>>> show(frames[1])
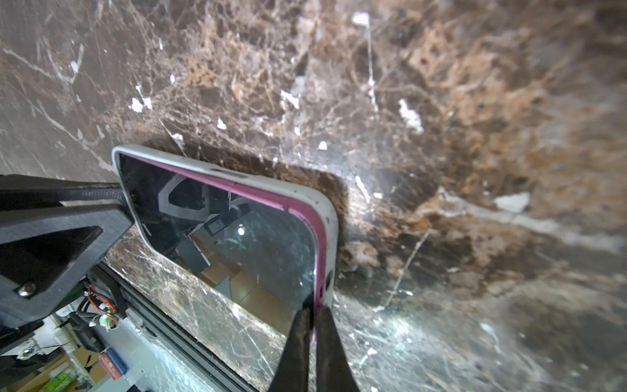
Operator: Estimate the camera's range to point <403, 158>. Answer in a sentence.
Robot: The camera is 2.7 inches from point <403, 158>.
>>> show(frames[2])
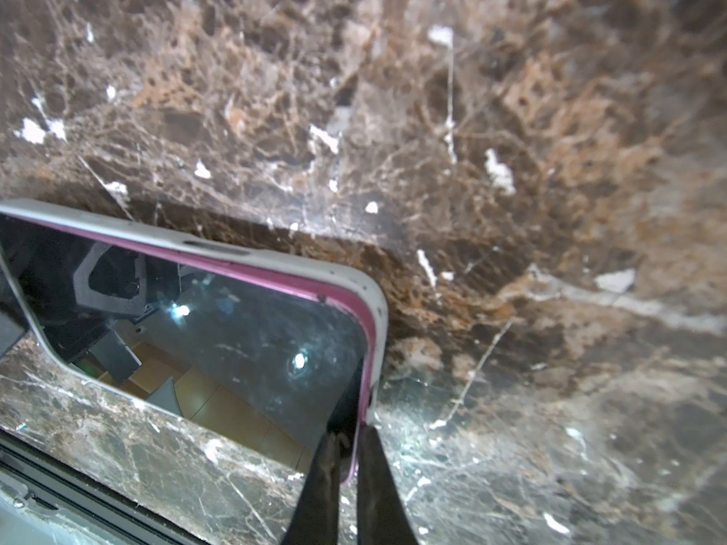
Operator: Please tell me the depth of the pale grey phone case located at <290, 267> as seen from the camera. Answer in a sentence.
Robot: Its depth is about 3.2 inches.
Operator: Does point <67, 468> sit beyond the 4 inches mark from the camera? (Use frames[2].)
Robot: yes
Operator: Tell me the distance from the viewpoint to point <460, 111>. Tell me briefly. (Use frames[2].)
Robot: Estimated at 2.6 inches.
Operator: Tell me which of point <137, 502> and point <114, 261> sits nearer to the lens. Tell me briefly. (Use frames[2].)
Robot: Looks like point <114, 261>.
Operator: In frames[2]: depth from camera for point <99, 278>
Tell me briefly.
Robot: 3.8 inches from the camera.
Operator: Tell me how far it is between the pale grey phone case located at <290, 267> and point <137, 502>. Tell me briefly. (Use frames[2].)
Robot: Somewhere around 8.9 inches.
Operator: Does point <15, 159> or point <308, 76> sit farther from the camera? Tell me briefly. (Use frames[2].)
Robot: point <15, 159>
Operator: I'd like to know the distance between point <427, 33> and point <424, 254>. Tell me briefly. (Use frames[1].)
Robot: approx 2.5 inches
